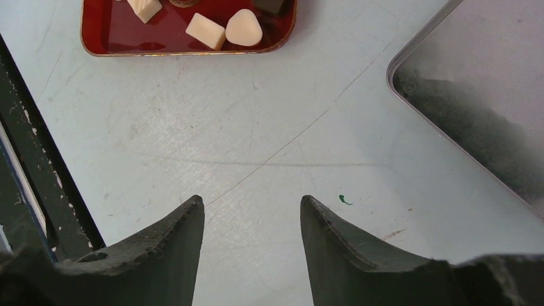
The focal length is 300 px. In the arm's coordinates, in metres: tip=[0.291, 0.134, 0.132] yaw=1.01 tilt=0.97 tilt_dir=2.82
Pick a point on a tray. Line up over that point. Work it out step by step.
Tray: at (117, 36)
Spot straight below the gripper: (299, 191)
Error right in the image ≈ -0.200 m
Error up in the image ≈ 0.174 m
Image right, in the arm's axes = (cos(yaw), sin(yaw)) = (cos(1.01), sin(1.01)) = (0.532, 0.847)
Image up, in the arm's axes = (-sin(yaw), cos(yaw)) = (-0.847, 0.532)
Move = error right × image right + error up × image up = -0.200 × (0.532, 0.847) + 0.174 × (-0.847, 0.532) = (-0.254, -0.077) m
Goal = tip + move = (0.291, 0.134) + (-0.254, -0.077) = (0.037, 0.057) m
Length of the move = √((-0.254)² + (-0.077)²) = 0.265 m
Lined up before moving (within 0.02 m)? 0.265 ≥ 0.02, so no
